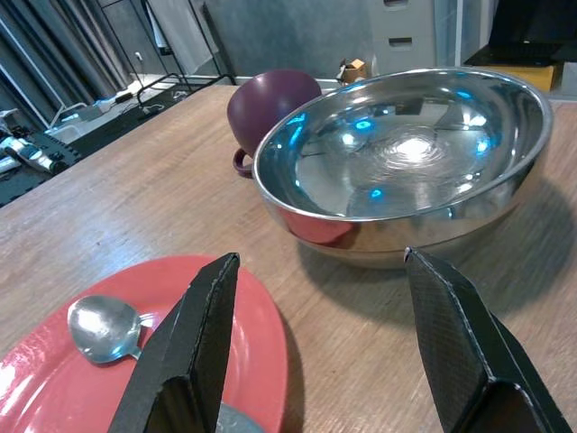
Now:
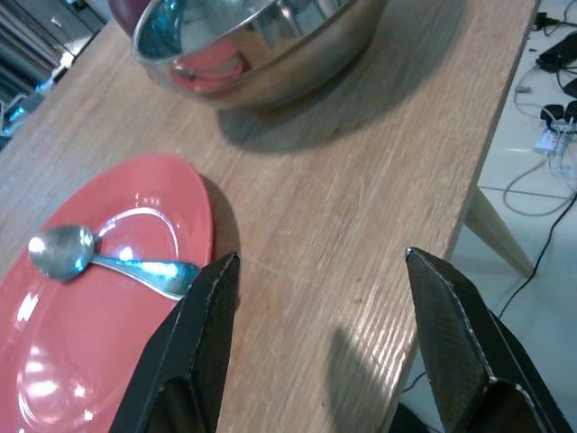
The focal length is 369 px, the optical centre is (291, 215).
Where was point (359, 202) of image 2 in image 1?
hidden
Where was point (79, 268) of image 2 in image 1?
[116, 355]
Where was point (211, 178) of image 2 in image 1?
[282, 308]
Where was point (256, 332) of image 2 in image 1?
out of view
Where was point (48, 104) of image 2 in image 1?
[120, 144]
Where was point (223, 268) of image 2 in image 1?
on the gripper
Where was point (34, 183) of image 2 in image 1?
[85, 223]
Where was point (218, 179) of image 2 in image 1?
[290, 315]
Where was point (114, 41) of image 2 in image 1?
[201, 111]
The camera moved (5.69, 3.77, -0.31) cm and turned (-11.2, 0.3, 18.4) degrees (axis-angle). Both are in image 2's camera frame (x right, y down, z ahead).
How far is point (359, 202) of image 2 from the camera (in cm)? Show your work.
In image 1: hidden, so can't triangulate
Depth ≈ 18.1 cm
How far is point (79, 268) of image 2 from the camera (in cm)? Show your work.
In image 1: (116, 355)
Lens distortion: small
With the camera's turn undone = (116, 355) rotated by (11.2, -0.3, -18.4) degrees = (164, 323)
Shift in x = 164 − 79 = 85 px
Pixels from centre = 164 − 291 = -127 px
Depth = (focal length × move right − pixels from centre × move ahead) ÷ shift = (369 × 5.69 − (-127) × (-0.31)) ÷ 85 = (2099.61 − 39.37) ÷ 85 = 2060.24 ÷ 85 = 24.2 cm
